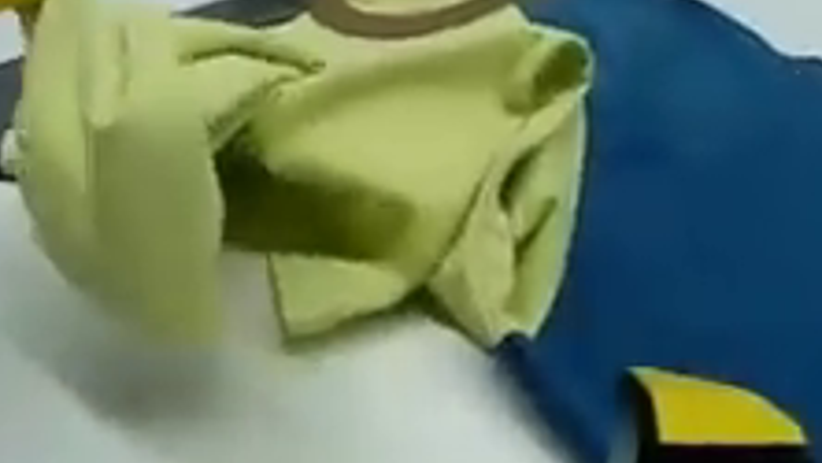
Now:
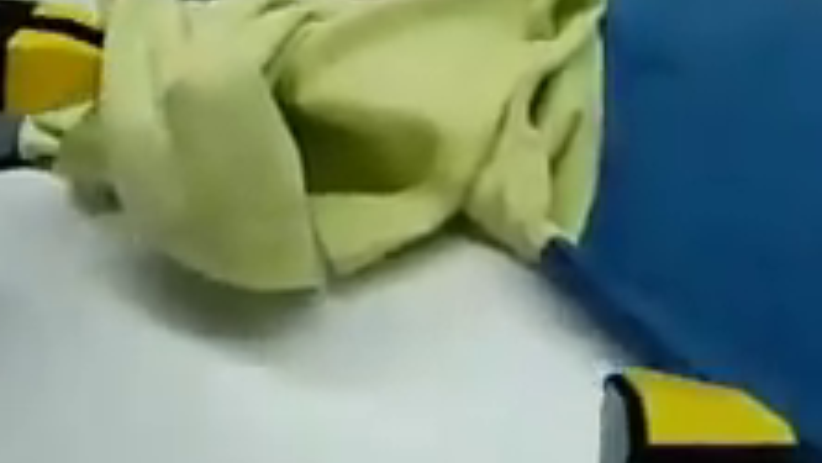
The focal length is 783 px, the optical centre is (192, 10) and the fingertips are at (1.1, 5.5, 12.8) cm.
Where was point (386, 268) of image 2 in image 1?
[344, 336]
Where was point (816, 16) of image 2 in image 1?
[809, 113]
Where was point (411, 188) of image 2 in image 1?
[375, 258]
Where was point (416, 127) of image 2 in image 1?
[387, 197]
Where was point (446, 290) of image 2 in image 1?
[405, 367]
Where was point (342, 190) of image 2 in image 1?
[307, 251]
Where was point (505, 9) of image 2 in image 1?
[488, 78]
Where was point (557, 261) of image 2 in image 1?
[512, 355]
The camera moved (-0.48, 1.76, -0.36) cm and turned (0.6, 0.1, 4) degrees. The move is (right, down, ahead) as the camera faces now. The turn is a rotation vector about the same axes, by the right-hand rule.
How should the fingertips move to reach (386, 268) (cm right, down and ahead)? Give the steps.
Same point in image 1: (344, 336)
Lens distortion: too large to triangulate
Depth by eye ≈ 19.8 cm
Right of the camera ≈ 5.2 cm
Down from the camera ≈ 7.0 cm
Offset = (right, down, depth) − fingertips = (5.2, 7.0, 19.8) − (1.1, 5.5, 12.8) = (4.1, 1.5, 7.0) cm
Between the fingers? no
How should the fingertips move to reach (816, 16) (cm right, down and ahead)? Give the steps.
Same point in image 1: (809, 113)
Lens distortion: too large to triangulate
Depth by eye ≈ 17.5 cm
Right of the camera ≈ 18.1 cm
Down from the camera ≈ 0.2 cm
Offset = (right, down, depth) − fingertips = (18.1, 0.2, 17.5) − (1.1, 5.5, 12.8) = (17.0, -5.3, 4.7) cm
Between the fingers? no
